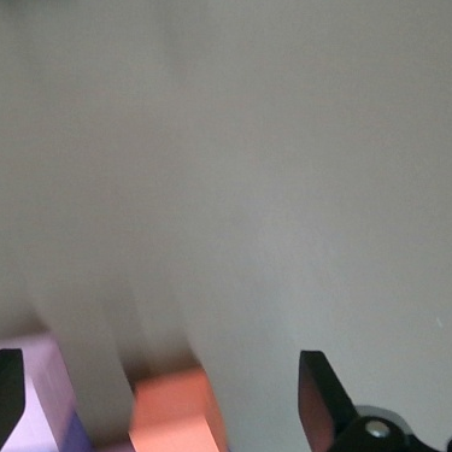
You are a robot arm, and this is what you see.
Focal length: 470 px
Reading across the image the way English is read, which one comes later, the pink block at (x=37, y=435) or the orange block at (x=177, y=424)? the orange block
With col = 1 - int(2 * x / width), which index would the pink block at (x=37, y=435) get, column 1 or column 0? column 1
